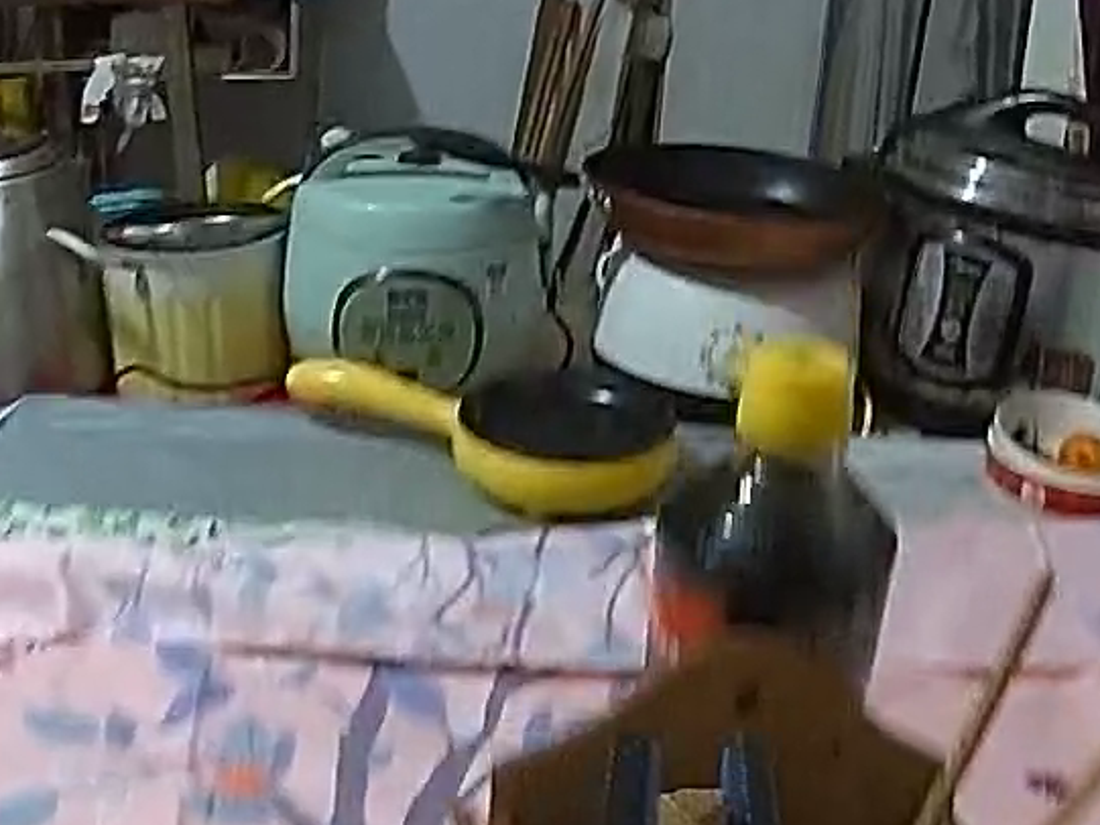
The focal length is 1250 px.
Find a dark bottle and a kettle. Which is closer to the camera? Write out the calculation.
Dark bottle: pixel (769, 545), depth ≈ 36.7 cm
Kettle: pixel (13, 315), depth ≈ 92.1 cm
Compare the depths: 36.7 < 92.1
Answer: dark bottle
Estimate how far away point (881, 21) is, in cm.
228.9
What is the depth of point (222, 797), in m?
0.528
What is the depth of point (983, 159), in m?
1.030
